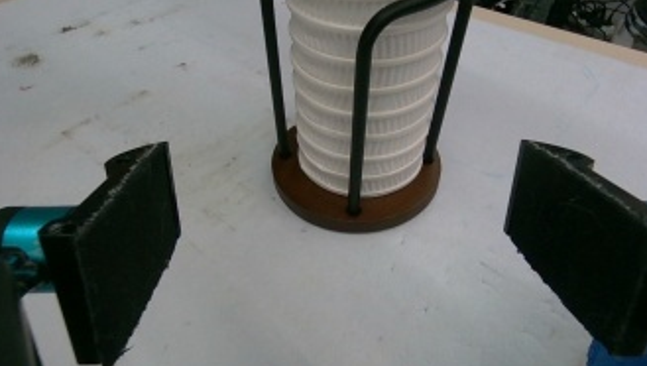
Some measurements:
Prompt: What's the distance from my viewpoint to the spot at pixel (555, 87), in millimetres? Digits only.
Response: 347

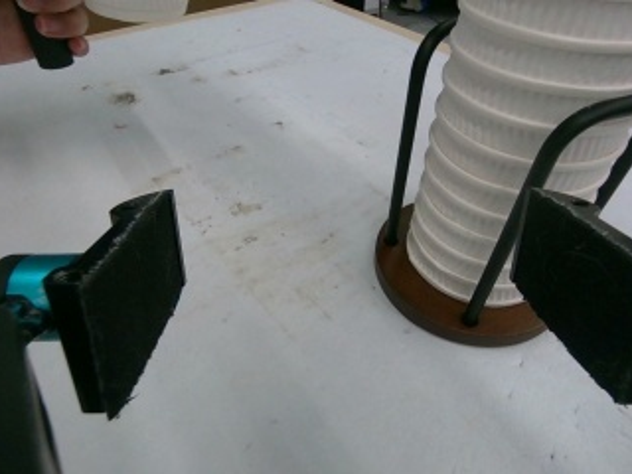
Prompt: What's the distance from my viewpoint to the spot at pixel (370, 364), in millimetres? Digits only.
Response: 208

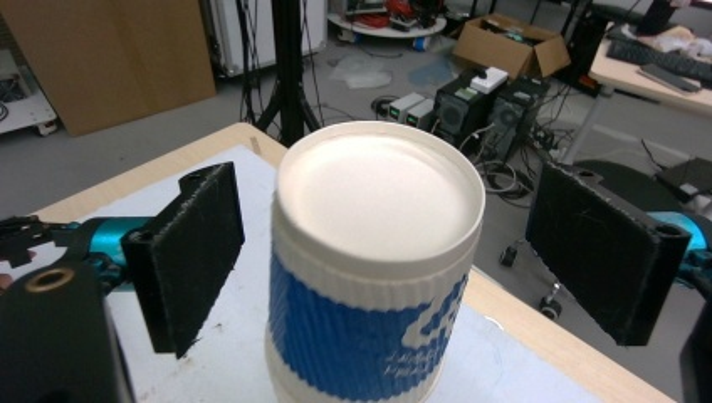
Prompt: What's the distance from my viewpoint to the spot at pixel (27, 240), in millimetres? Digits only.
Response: 386

